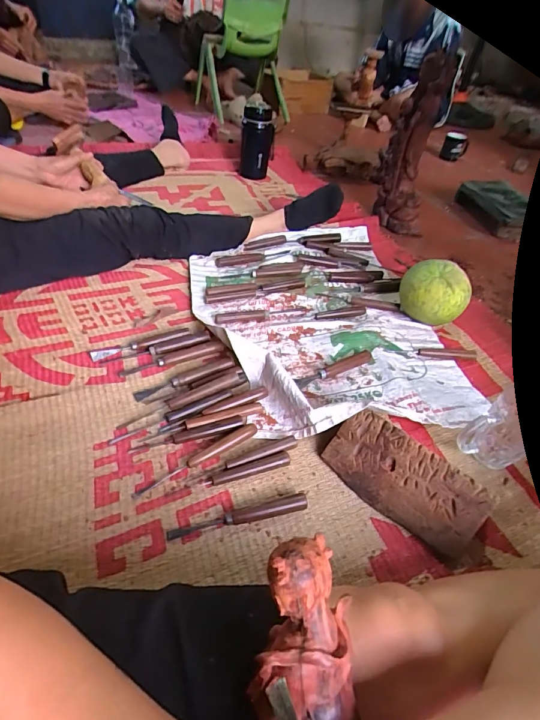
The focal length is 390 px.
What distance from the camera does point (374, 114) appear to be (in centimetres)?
198.2

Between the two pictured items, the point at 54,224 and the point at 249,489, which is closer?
the point at 249,489

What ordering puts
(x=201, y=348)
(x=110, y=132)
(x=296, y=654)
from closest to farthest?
(x=296, y=654)
(x=201, y=348)
(x=110, y=132)

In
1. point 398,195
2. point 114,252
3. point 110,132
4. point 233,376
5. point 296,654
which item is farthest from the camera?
point 110,132

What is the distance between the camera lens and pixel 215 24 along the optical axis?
1655 mm

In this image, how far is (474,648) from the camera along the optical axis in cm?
34.0

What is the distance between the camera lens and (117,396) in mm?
610

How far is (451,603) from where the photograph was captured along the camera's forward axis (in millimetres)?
372

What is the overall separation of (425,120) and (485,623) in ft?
3.665

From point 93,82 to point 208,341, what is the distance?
1.848 m

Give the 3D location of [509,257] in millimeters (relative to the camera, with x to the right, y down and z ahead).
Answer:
(676, -288, 1104)

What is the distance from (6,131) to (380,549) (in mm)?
1491

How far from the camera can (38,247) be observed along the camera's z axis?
2.395ft

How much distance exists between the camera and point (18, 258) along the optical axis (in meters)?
0.710

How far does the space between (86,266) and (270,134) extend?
77.3 cm

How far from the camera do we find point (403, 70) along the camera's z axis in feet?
6.441

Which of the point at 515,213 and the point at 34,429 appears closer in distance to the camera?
the point at 34,429

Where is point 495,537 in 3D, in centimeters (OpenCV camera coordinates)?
(29.5, 23.1, 51.1)

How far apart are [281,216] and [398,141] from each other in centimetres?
39.9

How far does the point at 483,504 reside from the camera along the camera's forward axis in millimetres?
476

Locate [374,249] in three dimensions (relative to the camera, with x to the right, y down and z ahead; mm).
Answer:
(277, -291, 1035)

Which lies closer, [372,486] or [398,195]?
[372,486]

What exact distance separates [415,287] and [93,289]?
2.131 feet
